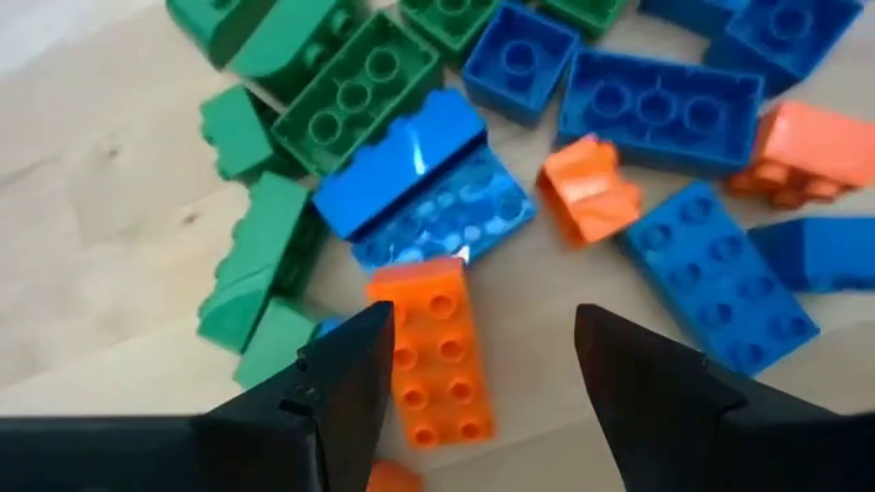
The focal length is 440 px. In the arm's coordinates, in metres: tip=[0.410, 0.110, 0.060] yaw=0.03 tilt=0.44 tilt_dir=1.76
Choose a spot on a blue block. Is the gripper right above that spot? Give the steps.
Blue block: pixel (728, 299)
Spot straight below the gripper: (480, 312)
Offset right in the image ≈ 0.083 m
Offset up in the image ≈ 0.006 m
Image right, in the arm's axes = (cos(yaw), sin(yaw)) = (cos(0.03), sin(0.03)) = (1.000, 0.030)
Image up, in the arm's axes = (-sin(yaw), cos(yaw)) = (-0.030, 1.000)
Move = offset right × image right + offset up × image up = 0.083 × (1.000, 0.030) + 0.006 × (-0.030, 1.000) = (0.083, 0.008) m
New position = tip + move = (0.410, 0.110) + (0.083, 0.008) = (0.493, 0.118) m
Length of the move = √(0.083² + 0.008²) = 0.083 m
Lined up (within 0.02 m)? 0.083 ≥ 0.02, so no
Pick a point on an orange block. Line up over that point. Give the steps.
Orange block: pixel (591, 200)
Spot straight below the gripper: (480, 312)
Offset right in the image ≈ 0.037 m
Offset up in the image ≈ 0.038 m
Image right, in the arm's axes = (cos(yaw), sin(yaw)) = (cos(0.03), sin(0.03)) = (1.000, 0.030)
Image up, in the arm's axes = (-sin(yaw), cos(yaw)) = (-0.030, 1.000)
Move = offset right × image right + offset up × image up = 0.037 × (1.000, 0.030) + 0.038 × (-0.030, 1.000) = (0.036, 0.039) m
New position = tip + move = (0.410, 0.110) + (0.036, 0.039) = (0.446, 0.149) m
Length of the move = √(0.036² + 0.039²) = 0.053 m
Lined up before the move (within 0.02 m)? 0.053 ≥ 0.02, so no
